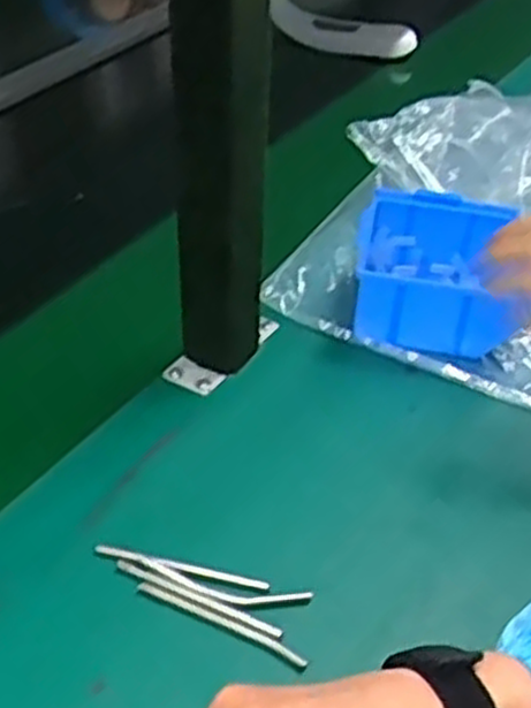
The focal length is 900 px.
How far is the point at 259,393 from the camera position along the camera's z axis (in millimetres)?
656

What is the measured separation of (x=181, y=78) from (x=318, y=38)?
66.2cm

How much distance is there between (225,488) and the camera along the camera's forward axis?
1.887 feet

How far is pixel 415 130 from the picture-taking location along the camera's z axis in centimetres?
81.4

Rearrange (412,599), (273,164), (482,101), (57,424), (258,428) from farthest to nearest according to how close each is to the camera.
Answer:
1. (273,164)
2. (482,101)
3. (57,424)
4. (258,428)
5. (412,599)

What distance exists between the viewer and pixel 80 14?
2459mm

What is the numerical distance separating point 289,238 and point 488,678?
106.1cm

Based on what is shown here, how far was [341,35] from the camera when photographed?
3.820ft

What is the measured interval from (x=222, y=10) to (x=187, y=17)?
0.024 meters

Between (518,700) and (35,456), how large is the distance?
0.494 m

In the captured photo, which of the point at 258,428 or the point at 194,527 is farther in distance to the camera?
the point at 258,428

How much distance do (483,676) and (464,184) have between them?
2.023ft

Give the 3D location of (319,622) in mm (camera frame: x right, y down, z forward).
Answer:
(31, 152, 495)

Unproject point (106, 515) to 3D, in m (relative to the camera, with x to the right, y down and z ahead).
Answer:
(-0.098, 0.099, 0.548)

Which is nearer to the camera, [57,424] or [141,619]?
[141,619]

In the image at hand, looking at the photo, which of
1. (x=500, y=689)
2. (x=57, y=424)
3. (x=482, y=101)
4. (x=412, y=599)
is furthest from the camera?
(x=482, y=101)

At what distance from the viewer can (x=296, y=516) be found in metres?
0.565

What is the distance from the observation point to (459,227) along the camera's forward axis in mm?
744

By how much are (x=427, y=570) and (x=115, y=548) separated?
0.194 metres

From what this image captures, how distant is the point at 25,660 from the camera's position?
473 millimetres

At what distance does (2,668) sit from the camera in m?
0.469

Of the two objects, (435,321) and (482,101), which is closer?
(435,321)

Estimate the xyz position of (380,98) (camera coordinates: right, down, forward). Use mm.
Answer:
(143, -313, 1156)
